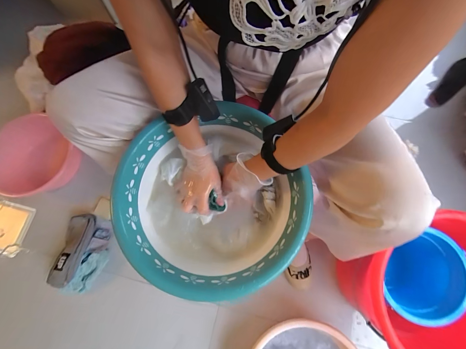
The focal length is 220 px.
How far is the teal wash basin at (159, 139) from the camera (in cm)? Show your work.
Opposite edges: (110, 201), (313, 201)
Actual span ≈ 41.8 cm
Span in pixels = 313 − 110 = 203 px
Depth = focal length × actual span ÷ span in pixels = 220 × 41.8 ÷ 203 = 45.3 cm
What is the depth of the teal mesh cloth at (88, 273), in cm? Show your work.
Opposite edges: (104, 249), (74, 292)
Actual span ≈ 16.8 cm
Span in pixels = √((104 − 74)² + (292 − 249)²) = 52 px
Depth = focal length × actual span ÷ span in pixels = 220 × 16.8 ÷ 52 = 71.1 cm
